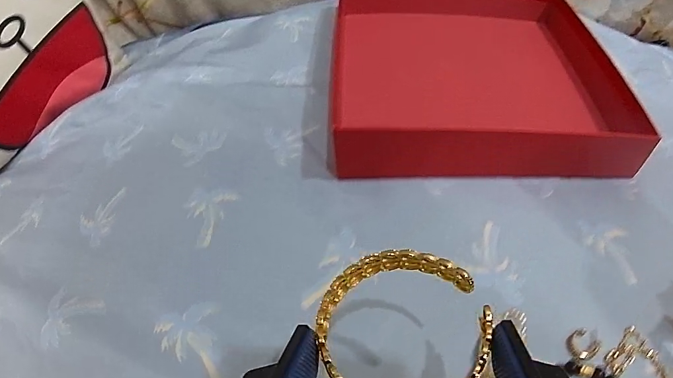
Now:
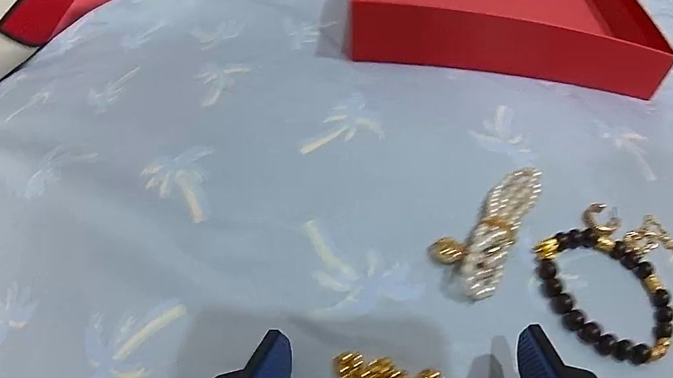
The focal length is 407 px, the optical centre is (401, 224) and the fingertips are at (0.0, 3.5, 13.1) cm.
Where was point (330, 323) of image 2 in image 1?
out of view
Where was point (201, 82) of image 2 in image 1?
[191, 214]
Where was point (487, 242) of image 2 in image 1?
out of view
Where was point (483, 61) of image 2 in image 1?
[467, 168]
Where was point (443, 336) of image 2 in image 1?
out of view
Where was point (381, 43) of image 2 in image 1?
[364, 164]
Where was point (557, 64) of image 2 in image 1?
[541, 164]
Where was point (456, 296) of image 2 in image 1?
out of view
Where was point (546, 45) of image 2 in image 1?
[530, 147]
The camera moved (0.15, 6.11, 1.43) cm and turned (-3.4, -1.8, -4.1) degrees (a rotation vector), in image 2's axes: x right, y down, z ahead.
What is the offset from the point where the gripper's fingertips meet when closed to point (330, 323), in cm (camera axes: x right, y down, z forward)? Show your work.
Match in image 1: out of view, so can't triangulate
Depth by eye ≈ 13.6 cm
Right of the camera ≈ -2.5 cm
Down from the camera ≈ 3.4 cm
From the fingertips = (right, down, depth) − fingertips = (-2.5, 3.4, 13.6) − (0.0, 3.5, 13.1) = (-2.5, -0.1, 0.5) cm
Would closing now pinch that exact spot? maybe
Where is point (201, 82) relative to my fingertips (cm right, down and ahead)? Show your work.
Match in image 1: (191, 214)
Lens distortion: too large to triangulate
Depth by eye ≈ 22.9 cm
Right of the camera ≈ -12.9 cm
Down from the camera ≈ -9.2 cm
From the fingertips = (right, down, depth) − fingertips = (-12.9, -9.2, 22.9) − (0.0, 3.5, 13.1) = (-12.9, -12.7, 9.8) cm
Would closing now pinch that exact spot? no
